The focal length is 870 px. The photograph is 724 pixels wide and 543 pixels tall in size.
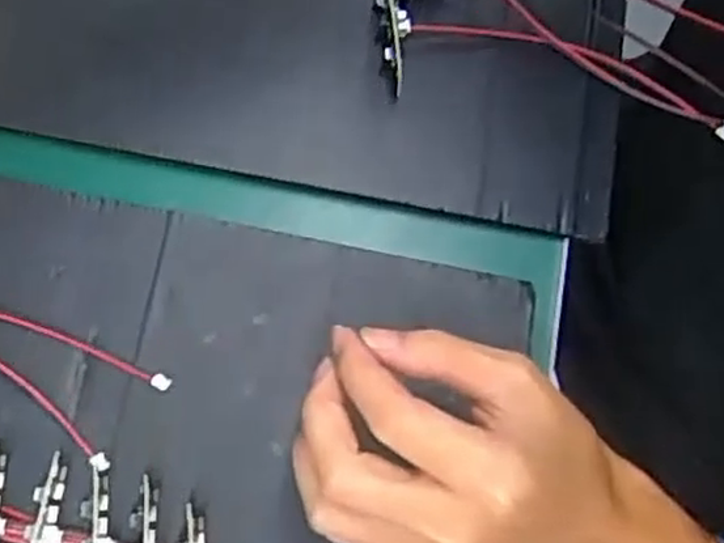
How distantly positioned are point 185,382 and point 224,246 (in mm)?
63

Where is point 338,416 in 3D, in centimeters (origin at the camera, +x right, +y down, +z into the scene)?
(-0.8, 5.0, 30.4)

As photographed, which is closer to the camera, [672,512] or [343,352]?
[343,352]

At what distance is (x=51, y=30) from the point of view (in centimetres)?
40.9

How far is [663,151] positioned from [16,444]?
0.35m

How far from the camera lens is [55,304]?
1.243 ft

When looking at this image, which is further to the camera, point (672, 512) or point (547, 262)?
point (547, 262)

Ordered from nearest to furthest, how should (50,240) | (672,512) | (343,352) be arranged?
1. (343,352)
2. (672,512)
3. (50,240)

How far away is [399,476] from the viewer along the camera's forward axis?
0.30 m

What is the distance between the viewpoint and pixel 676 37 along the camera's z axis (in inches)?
16.32

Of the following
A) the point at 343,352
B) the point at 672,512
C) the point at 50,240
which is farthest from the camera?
the point at 50,240

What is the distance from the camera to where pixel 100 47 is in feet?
1.37

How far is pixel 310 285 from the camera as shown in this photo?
0.39m

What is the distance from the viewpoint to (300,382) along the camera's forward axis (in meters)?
0.38

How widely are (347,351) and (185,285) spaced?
10.2 cm

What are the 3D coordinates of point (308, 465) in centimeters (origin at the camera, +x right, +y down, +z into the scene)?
(-1.9, 6.7, 30.7)

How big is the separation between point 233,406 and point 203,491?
3.7 centimetres

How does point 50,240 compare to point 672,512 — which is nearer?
point 672,512

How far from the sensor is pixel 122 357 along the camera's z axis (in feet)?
1.23

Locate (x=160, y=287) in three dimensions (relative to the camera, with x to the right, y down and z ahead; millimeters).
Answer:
(-90, 7, 384)

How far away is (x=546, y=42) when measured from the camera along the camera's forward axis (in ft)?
1.40

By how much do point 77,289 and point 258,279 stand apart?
0.08m

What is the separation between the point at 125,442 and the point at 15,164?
13.8cm
